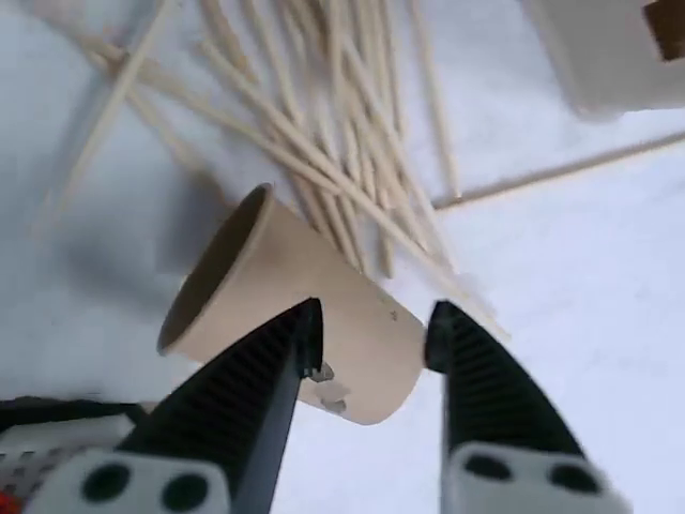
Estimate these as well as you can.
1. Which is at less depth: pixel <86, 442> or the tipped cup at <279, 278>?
tipped cup at <279, 278>
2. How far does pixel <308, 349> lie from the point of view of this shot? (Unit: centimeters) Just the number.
12.2
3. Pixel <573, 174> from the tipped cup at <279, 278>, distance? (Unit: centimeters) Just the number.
17.5
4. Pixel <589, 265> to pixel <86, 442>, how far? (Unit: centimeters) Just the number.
26.0
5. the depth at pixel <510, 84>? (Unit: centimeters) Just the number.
23.5
